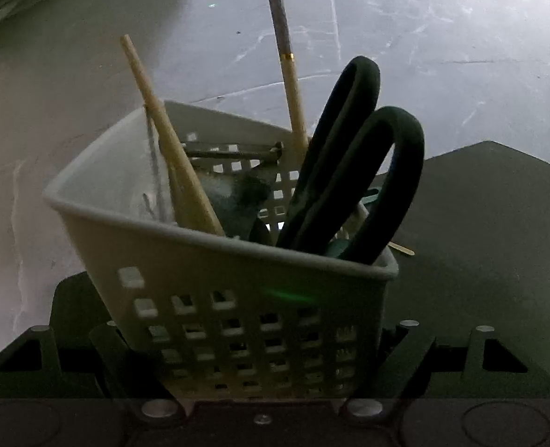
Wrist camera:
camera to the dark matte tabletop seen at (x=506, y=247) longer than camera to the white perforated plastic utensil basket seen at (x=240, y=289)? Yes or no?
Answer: yes
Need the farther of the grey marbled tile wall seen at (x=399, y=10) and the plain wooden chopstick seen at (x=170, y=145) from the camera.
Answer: the grey marbled tile wall
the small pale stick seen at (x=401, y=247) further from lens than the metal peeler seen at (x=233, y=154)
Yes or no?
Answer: yes
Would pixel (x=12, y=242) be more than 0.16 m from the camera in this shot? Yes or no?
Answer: yes
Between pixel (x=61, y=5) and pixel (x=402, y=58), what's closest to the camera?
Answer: pixel (x=61, y=5)
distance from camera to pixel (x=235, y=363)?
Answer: 0.088 m
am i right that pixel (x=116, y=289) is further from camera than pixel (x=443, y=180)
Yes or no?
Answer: no
